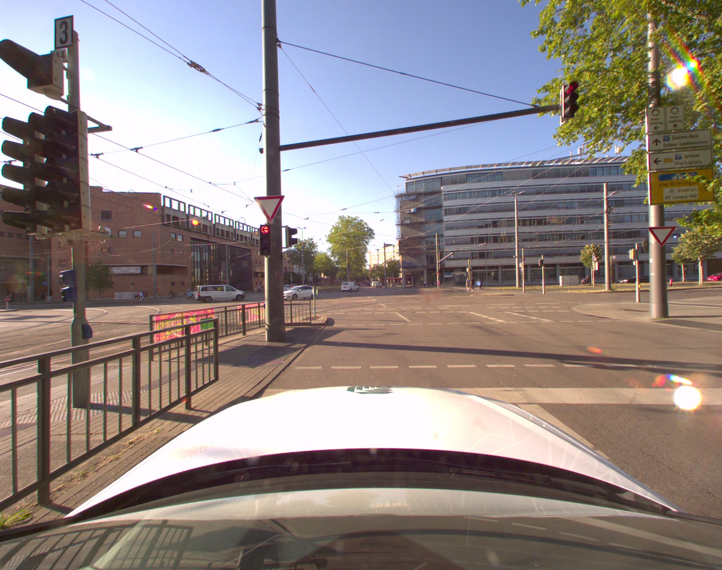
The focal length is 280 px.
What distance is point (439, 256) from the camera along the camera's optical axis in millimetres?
57463

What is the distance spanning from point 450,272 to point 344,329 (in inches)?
2223

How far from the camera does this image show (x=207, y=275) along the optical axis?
213ft

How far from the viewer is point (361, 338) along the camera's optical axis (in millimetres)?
7690

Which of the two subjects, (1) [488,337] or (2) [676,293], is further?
(2) [676,293]

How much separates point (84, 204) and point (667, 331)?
42.6 ft

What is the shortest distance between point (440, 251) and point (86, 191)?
62.1 m

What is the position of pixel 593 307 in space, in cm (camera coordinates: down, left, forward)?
(116, -1230, 1434)

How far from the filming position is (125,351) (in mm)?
2474

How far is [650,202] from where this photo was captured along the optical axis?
389 inches

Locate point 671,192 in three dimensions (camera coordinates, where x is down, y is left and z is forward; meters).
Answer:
(-3.30, -11.28, 9.74)

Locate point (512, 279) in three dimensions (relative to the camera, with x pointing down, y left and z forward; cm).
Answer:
(-110, -3251, 5846)

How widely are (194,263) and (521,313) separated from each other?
67.5 metres

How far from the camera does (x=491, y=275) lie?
59205mm

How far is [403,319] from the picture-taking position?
1134cm

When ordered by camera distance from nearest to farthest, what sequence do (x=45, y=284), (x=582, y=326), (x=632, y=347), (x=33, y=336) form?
1. (x=632, y=347)
2. (x=582, y=326)
3. (x=33, y=336)
4. (x=45, y=284)

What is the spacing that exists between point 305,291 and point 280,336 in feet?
75.0

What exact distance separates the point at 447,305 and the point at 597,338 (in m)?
10.1

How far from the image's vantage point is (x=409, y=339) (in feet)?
24.4

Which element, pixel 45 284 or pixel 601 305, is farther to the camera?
pixel 45 284

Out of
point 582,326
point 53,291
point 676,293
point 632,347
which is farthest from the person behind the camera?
point 53,291

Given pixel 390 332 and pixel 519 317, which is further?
pixel 519 317

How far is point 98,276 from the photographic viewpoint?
4695cm
